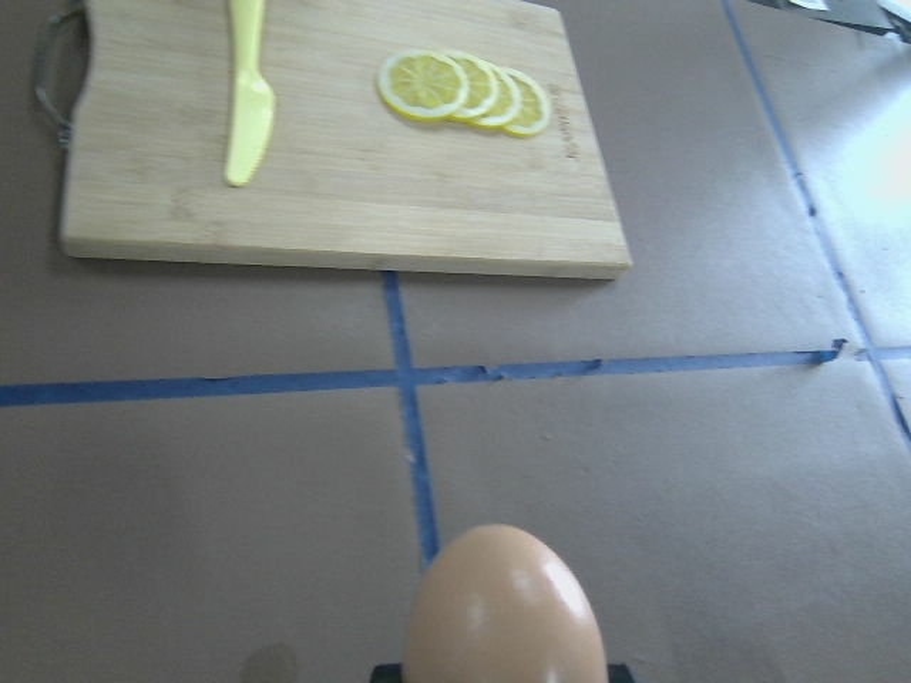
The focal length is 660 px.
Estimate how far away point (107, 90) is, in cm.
35.1
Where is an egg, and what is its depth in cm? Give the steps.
Position in the image: (501, 612)
Opposite edges: (413, 604), (588, 604)
Span in pixels = 588 - 413 = 175 px
True span ~ 4.3 cm
Distance = focal length * true span / span in pixels = 660 * 4.3 / 175 = 16.2 cm
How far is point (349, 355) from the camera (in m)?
0.36
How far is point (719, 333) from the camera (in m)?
0.47
